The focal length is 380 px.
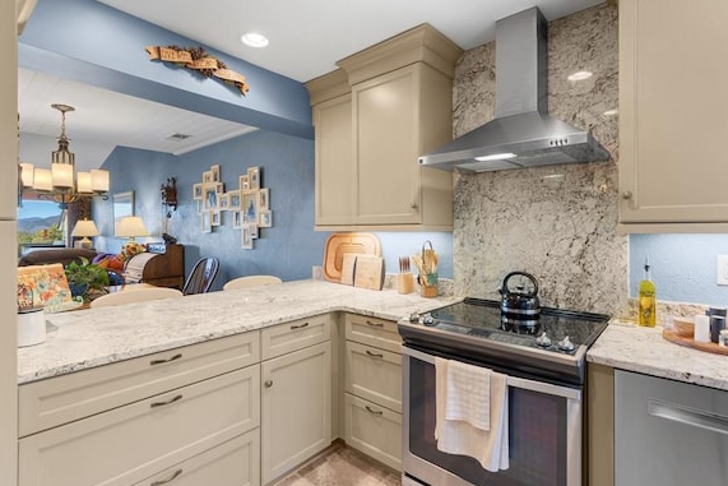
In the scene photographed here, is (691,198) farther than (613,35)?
No

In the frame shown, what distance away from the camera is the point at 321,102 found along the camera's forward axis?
280 cm

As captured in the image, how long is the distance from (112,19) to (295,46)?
0.91 meters

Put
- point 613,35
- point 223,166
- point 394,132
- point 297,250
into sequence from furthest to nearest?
point 223,166
point 297,250
point 394,132
point 613,35

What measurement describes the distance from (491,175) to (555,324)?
0.95m

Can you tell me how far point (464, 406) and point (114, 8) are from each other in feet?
8.10

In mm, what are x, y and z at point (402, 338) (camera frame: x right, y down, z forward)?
(194, 484, 1903)

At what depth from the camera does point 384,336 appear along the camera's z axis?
2027 mm

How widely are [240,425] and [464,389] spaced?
103cm

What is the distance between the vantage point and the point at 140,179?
6395 millimetres

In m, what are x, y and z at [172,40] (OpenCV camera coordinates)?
(-1.05, -1.11, 2.08)

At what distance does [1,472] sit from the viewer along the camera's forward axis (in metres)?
1.14

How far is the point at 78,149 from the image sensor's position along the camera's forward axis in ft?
20.4

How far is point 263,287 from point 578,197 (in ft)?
6.97

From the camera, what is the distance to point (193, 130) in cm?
456

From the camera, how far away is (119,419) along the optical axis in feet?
4.58

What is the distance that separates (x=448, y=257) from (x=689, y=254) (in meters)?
1.22

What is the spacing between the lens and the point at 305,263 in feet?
11.9

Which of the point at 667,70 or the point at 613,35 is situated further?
the point at 613,35

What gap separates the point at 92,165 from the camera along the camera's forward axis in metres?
6.97

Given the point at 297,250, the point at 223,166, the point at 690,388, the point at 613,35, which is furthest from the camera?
the point at 223,166

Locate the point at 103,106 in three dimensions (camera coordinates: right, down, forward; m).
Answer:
(-2.67, -1.40, 3.91)

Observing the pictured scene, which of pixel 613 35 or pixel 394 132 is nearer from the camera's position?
pixel 613 35
